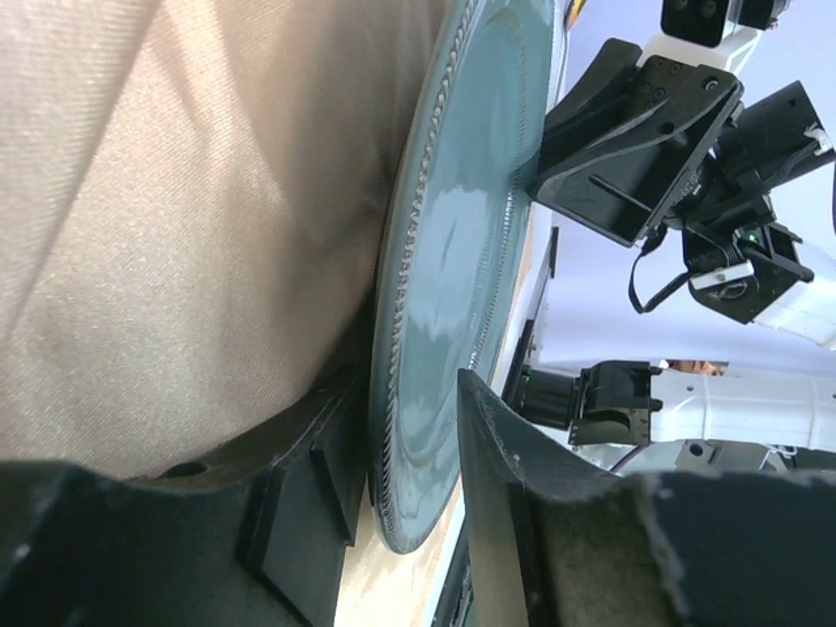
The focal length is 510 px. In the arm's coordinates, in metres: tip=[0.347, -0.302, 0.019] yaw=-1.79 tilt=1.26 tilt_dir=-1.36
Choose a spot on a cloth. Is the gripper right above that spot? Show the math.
Cloth: pixel (201, 149)
Spot straight below the gripper: (369, 365)
Error right in the image ≈ -0.054 m
Error up in the image ≈ 0.071 m
Image right, in the arm's axes = (cos(yaw), sin(yaw)) = (cos(-1.79), sin(-1.79)) = (-0.217, -0.976)
Image up, in the arm's axes = (-sin(yaw), cos(yaw)) = (0.976, -0.217)
Move = error right × image right + error up × image up = -0.054 × (-0.217, -0.976) + 0.071 × (0.976, -0.217) = (0.081, 0.037) m
Target = tip + move = (0.347, -0.302) + (0.081, 0.037) = (0.428, -0.265) m
Length of the move = √(0.081² + 0.037²) = 0.089 m
Lined up (within 0.02 m)? 0.089 ≥ 0.02, so no
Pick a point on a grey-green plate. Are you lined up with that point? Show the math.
Grey-green plate: pixel (451, 254)
Spot straight below the gripper: (369, 365)
Error right in the image ≈ 0.067 m
Error up in the image ≈ 0.013 m
Image right, in the arm's axes = (cos(yaw), sin(yaw)) = (cos(-1.79), sin(-1.79)) = (-0.217, -0.976)
Image up, in the arm's axes = (-sin(yaw), cos(yaw)) = (0.976, -0.217)
Move = error right × image right + error up × image up = 0.067 × (-0.217, -0.976) + 0.013 × (0.976, -0.217) = (-0.002, -0.068) m
Target = tip + move = (0.347, -0.302) + (-0.002, -0.068) = (0.345, -0.370) m
Length of the move = √((-0.002)² + (-0.068)²) = 0.068 m
Lined up (within 0.02 m)? 0.068 ≥ 0.02, so no
